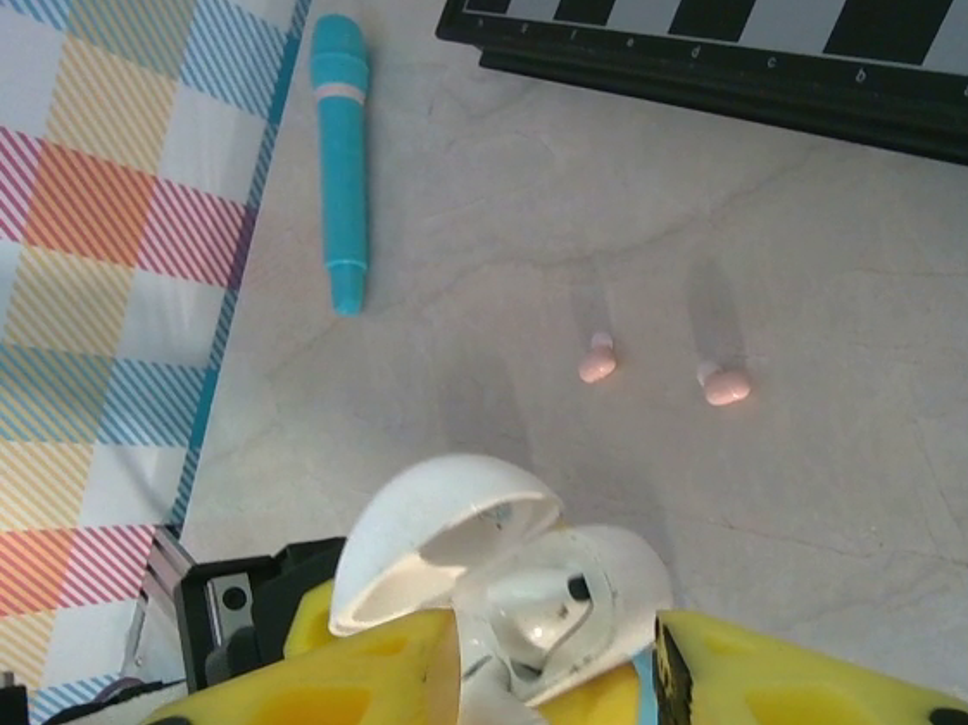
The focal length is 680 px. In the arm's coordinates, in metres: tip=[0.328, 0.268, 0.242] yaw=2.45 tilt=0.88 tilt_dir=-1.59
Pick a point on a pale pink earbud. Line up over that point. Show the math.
Pale pink earbud: at (727, 385)
Where the gripper would land: (615, 630)
Error right in the image ≈ -0.062 m (measured parallel to the ground, though from here the point appears right of the landing spot)
Error up in the image ≈ 0.077 m
Image right, in the arm's axes = (cos(yaw), sin(yaw)) = (cos(2.45), sin(2.45)) = (-0.770, 0.638)
Image up, in the arm's axes = (-sin(yaw), cos(yaw)) = (-0.638, -0.770)
Move = error right × image right + error up × image up = -0.062 × (-0.770, 0.638) + 0.077 × (-0.638, -0.770) = (-0.001, -0.099) m
New position = tip + move = (0.328, 0.268) + (-0.001, -0.099) = (0.327, 0.169) m
Length of the move = √((-0.001)² + (-0.099)²) = 0.099 m
Lined up before the move (within 0.02 m)? 0.099 ≥ 0.02, so no
